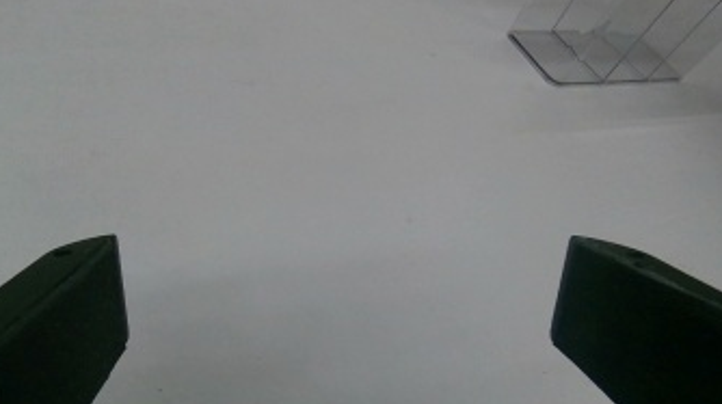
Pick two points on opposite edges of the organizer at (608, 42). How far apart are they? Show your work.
Physical size ≈ 13.8 cm
Opposite edges: (511, 38), (720, 38)
Size in the image = 720 − 511 = 209 px
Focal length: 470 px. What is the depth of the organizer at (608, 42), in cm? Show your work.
Distance from the camera = focal length × physical size / size in the image = 470 × 13.8 / 209 = 31.0 cm
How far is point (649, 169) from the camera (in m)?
0.270
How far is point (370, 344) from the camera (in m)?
0.170
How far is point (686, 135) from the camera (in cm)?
30.0
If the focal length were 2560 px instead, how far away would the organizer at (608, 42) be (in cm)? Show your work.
Distance from the camera = focal length × physical size / size in the image = 2560 × 13.8 / 209 = 169.0 cm
